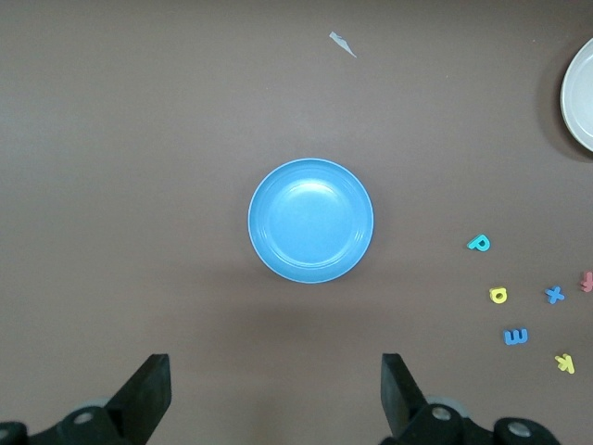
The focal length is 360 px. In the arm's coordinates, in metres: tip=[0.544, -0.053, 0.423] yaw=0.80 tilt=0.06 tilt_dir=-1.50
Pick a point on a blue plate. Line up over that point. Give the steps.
Blue plate: pixel (309, 220)
Spot straight below the gripper: (304, 229)
Gap right in the picture ≈ 0.010 m
Gap up in the picture ≈ 0.015 m
Picture right, in the arm's axes = (cos(yaw), sin(yaw)) = (cos(0.80), sin(0.80)) = (0.697, 0.717)
Picture up, in the arm's axes = (-sin(yaw), cos(yaw)) = (-0.717, 0.697)
Move = gap right * picture right + gap up * picture up = 0.010 * (0.697, 0.717) + 0.015 * (-0.717, 0.697) = (-0.004, 0.018) m
Goal = tip + move = (0.544, -0.053) + (-0.004, 0.018) = (0.540, -0.035) m
Distance to move = sqrt((-0.004)^2 + 0.018^2) = 0.018 m
Lined up already (within 0.02 m)? 0.018 < 0.02, so yes
